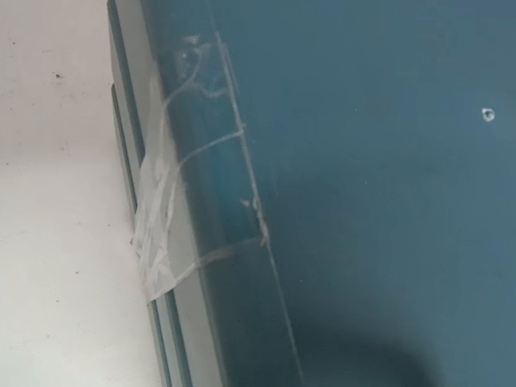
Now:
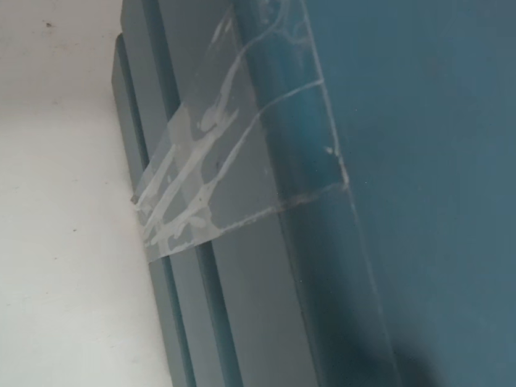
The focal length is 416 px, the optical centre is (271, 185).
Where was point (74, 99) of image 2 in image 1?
[80, 145]
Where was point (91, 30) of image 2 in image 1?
[97, 78]
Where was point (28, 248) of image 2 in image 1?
[31, 291]
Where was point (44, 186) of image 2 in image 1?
[49, 229]
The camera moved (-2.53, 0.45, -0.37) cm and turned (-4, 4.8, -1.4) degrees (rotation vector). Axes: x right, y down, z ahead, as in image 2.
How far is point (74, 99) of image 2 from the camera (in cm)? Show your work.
Same point in image 1: (80, 145)
Lens distortion: small, but non-square pixels can throw off triangulation
Depth by eye ≈ 29.2 cm
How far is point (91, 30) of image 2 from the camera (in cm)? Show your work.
Same point in image 1: (97, 78)
Lens distortion: small, but non-square pixels can throw off triangulation
Depth by eye ≈ 30.6 cm
